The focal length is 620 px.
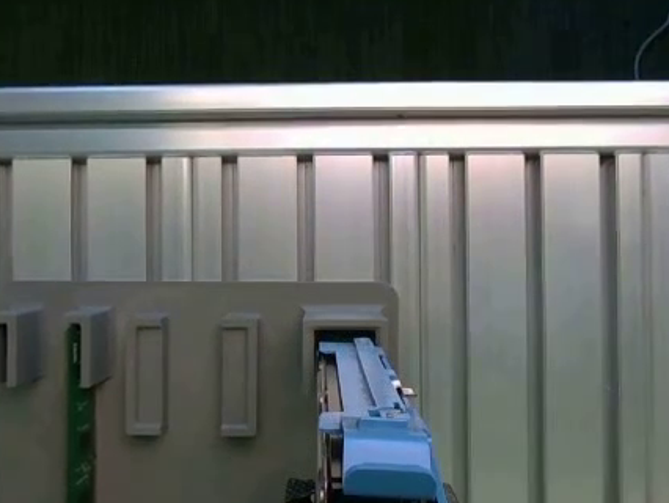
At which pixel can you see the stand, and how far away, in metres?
(189, 326), 0.315 metres

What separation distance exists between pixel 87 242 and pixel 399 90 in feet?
0.598

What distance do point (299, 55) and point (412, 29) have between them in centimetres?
21.6

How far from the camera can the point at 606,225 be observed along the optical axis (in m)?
0.328

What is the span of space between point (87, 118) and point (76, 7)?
3.233 feet

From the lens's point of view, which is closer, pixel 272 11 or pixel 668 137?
pixel 668 137

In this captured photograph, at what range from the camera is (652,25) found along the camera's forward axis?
1.147 m

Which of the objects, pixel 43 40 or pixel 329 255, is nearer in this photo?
pixel 329 255

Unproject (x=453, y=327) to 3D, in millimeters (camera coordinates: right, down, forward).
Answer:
(62, 40, 327)

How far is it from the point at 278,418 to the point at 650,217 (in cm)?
22.1

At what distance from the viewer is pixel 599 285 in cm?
32.7

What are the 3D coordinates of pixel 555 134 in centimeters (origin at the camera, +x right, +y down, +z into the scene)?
(11.6, -6.2, 32.6)

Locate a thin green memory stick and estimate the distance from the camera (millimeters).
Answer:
(77, 459), 300 millimeters

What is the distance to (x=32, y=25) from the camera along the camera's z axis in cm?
115.5

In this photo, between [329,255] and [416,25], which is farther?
[416,25]

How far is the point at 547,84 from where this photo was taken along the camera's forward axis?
325 millimetres

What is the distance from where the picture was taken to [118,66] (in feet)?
3.782

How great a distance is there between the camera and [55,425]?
31.8 centimetres

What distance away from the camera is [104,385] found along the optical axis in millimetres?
316
